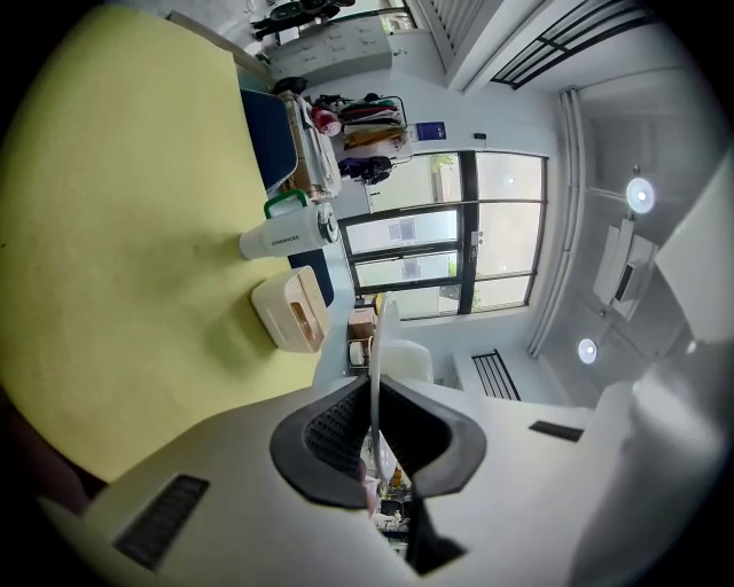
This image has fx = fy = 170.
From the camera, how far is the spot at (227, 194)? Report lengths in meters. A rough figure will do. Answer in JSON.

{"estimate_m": 0.3}

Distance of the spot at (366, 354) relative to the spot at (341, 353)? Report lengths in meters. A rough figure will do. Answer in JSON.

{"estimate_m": 0.7}

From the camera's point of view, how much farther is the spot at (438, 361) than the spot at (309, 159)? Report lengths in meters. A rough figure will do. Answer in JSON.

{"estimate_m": 3.0}

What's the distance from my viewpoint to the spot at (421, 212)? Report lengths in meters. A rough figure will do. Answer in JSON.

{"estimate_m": 3.0}

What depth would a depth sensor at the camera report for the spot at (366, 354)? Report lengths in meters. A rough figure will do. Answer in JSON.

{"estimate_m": 3.3}

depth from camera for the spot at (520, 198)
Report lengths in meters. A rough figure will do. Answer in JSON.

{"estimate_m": 2.6}

